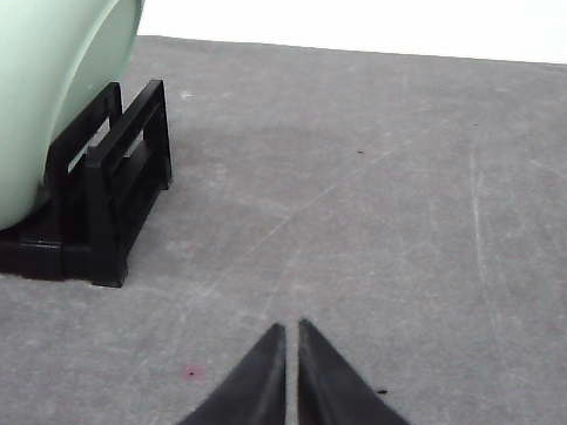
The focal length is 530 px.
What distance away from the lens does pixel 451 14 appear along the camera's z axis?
2.173 feet

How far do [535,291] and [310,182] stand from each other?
0.17m

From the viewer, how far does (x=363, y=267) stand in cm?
32.3

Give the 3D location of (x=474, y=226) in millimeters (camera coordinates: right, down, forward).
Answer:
(132, 9, 366)

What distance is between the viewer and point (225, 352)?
0.26 meters

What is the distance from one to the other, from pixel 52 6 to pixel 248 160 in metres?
0.23

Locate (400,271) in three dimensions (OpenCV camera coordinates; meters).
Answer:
(0.071, 0.036, 0.322)

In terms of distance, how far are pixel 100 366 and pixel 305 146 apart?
0.868 feet

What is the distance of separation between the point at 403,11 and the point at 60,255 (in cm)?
53.6

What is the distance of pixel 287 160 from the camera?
43.3 centimetres

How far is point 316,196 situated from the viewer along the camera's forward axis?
389 millimetres

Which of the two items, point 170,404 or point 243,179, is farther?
point 243,179

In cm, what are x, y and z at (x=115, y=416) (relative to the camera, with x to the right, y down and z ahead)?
(-7.2, 8.8, 23.1)

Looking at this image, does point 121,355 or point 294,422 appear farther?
point 121,355

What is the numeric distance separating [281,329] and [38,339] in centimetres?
19.0

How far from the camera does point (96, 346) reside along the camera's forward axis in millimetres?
263

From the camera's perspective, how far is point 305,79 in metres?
0.59

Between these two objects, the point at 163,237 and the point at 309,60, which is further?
the point at 309,60

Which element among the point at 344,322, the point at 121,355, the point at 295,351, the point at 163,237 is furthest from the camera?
the point at 163,237

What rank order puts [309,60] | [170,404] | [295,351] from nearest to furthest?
1. [295,351]
2. [170,404]
3. [309,60]

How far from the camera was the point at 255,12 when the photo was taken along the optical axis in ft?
2.21

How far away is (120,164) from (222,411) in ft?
0.90

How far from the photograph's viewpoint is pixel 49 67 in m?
0.22
